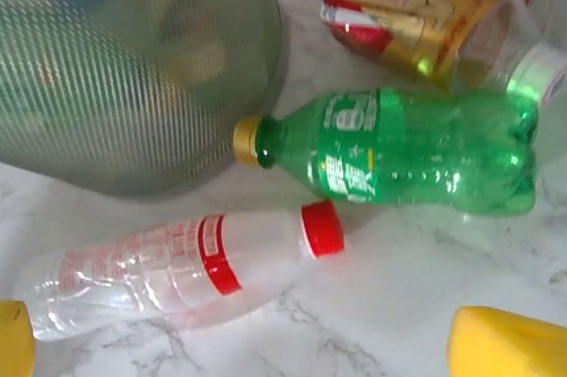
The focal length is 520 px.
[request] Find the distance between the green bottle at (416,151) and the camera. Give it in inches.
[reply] The camera is 9.7 in from the green bottle at (416,151).
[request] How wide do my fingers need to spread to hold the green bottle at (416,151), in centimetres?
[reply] 5.9 cm, roughly.
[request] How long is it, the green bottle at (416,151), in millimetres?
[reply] 156 mm or so.
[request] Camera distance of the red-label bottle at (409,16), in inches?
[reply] About 10.8 in from the camera.
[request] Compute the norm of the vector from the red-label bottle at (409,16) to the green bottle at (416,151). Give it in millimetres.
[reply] About 76 mm apart.
